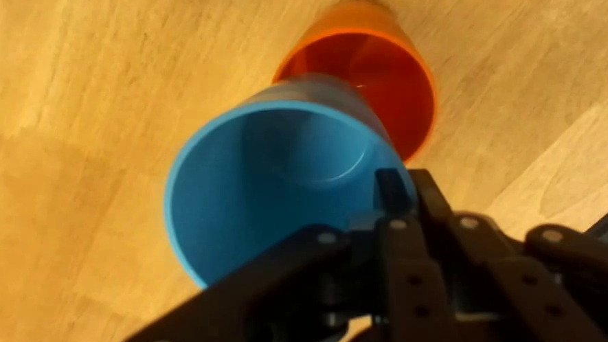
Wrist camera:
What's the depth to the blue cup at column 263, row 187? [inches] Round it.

~9 inches

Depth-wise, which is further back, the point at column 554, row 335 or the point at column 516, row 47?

the point at column 516, row 47

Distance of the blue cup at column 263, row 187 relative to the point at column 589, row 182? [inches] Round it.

~9 inches

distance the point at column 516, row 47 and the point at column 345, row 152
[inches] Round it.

~5 inches

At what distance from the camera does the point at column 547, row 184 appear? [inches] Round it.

~13 inches

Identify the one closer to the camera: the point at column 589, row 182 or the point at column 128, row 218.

the point at column 589, row 182

